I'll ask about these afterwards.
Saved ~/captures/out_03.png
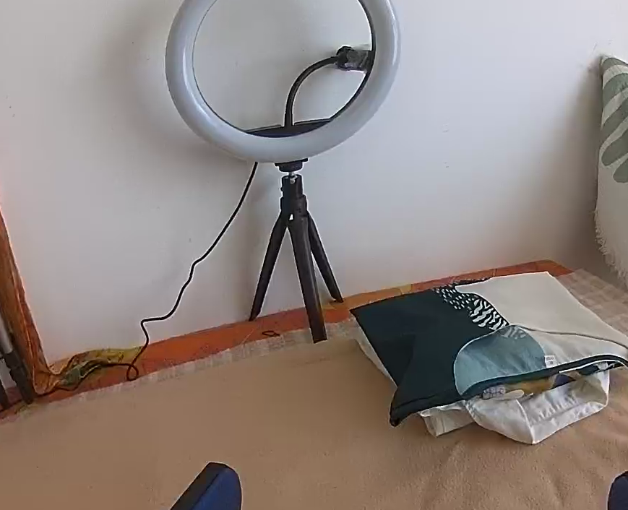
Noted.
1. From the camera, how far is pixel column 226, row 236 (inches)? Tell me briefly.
The depth of pixel column 226, row 236 is 22.1 inches.
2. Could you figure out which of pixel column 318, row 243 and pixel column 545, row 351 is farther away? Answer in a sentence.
When pixel column 318, row 243 and pixel column 545, row 351 are compared by camera distance, the farther is pixel column 318, row 243.
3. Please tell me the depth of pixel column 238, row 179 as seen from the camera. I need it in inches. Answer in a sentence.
Pixel column 238, row 179 appears at a camera distance of 21.3 inches.
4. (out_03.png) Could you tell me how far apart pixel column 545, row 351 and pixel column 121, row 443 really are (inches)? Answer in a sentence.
Pixel column 545, row 351 and pixel column 121, row 443 are 16.6 inches apart.
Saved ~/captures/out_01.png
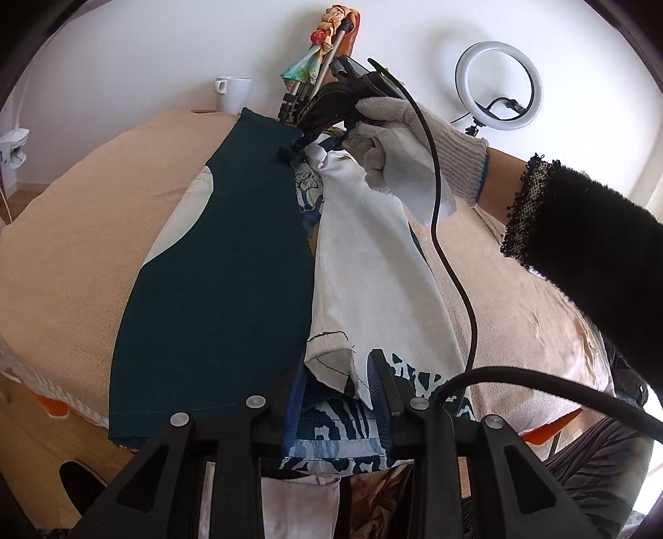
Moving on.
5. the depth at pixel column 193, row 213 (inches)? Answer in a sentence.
From where the picture was taken, pixel column 193, row 213 is about 7.1 inches away.
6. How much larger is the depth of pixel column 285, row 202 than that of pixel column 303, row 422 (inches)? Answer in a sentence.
Seen from the camera, pixel column 285, row 202 lies further off than pixel column 303, row 422 by about 4.6 inches.
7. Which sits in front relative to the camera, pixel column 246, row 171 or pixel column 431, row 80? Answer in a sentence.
Between pixel column 431, row 80 and pixel column 246, row 171, the nearer to the camera turns out to be pixel column 246, row 171.
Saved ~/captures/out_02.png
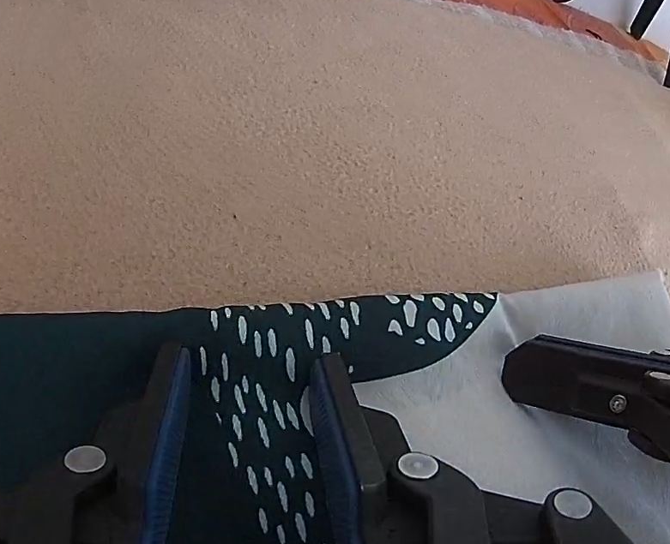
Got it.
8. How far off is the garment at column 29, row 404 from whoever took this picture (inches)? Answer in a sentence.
The garment at column 29, row 404 lies at roughly 4.1 inches from the camera.
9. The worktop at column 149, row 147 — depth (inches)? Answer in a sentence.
The z-distance from the camera to the worktop at column 149, row 147 is 6.2 inches.
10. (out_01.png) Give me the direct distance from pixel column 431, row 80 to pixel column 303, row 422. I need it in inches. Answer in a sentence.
Measured point to point, pixel column 431, row 80 and pixel column 303, row 422 are 27.8 inches apart.
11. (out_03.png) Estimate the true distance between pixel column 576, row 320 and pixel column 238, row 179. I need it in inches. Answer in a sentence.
The Euclidean distance from pixel column 576, row 320 to pixel column 238, row 179 measures 16.8 inches.
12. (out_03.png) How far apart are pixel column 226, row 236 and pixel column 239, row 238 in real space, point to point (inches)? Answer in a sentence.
The distance separating pixel column 226, row 236 and pixel column 239, row 238 is roughly 0.7 inches.
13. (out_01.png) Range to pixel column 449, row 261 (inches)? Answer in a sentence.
The distance between the lens and pixel column 449, row 261 is 10.9 inches.
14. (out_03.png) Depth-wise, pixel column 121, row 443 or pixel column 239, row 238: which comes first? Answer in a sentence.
For pixel column 121, row 443 versus pixel column 239, row 238, closer to the camera is pixel column 121, row 443.
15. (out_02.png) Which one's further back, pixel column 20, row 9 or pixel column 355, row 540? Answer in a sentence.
For pixel column 20, row 9 versus pixel column 355, row 540, the deeper object is pixel column 20, row 9.
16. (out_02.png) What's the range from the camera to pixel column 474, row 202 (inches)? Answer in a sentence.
Pixel column 474, row 202 has a depth from the camera of 7.4 inches.
